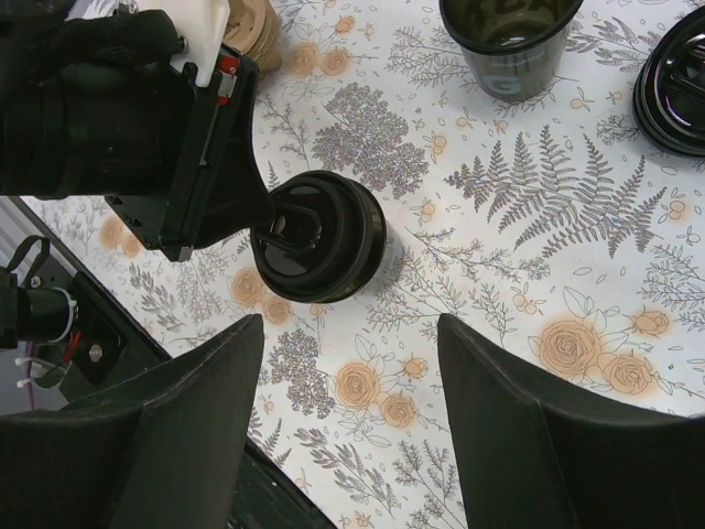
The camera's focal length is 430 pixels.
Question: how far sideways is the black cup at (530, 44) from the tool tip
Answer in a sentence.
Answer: The off-center distance of the black cup at (530, 44) from the gripper centerline is 10.8cm to the right.

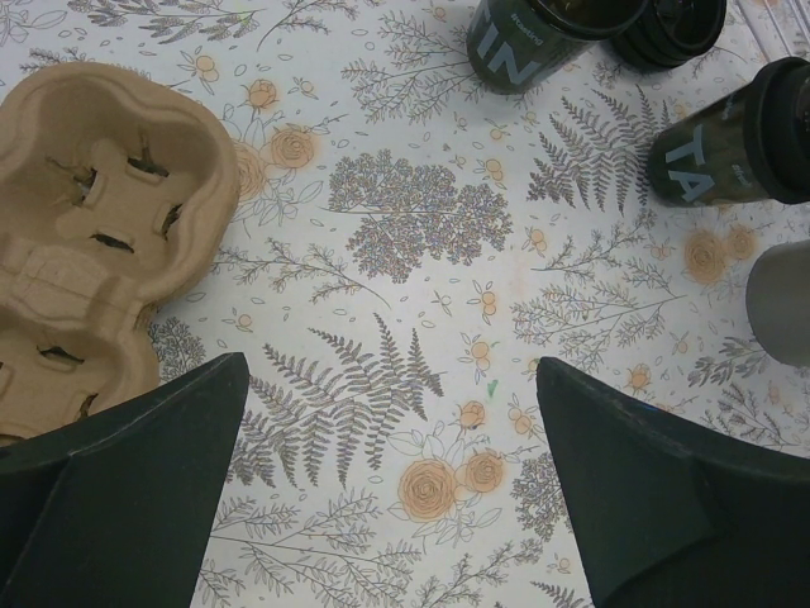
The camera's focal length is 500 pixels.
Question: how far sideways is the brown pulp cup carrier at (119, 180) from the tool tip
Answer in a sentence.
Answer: The off-center distance of the brown pulp cup carrier at (119, 180) from the gripper centerline is 15.0cm to the left.

